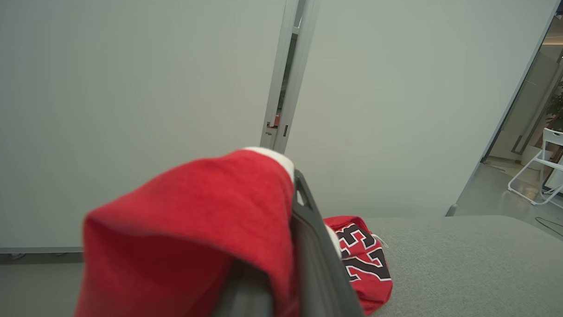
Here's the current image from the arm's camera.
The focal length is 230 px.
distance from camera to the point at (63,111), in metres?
0.492 metres
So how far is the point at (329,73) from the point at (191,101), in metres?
0.391 metres
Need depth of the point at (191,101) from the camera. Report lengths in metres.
0.574 metres
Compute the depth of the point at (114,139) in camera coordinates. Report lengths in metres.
0.550 metres
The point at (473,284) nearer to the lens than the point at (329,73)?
yes
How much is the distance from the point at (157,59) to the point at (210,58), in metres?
0.120 metres
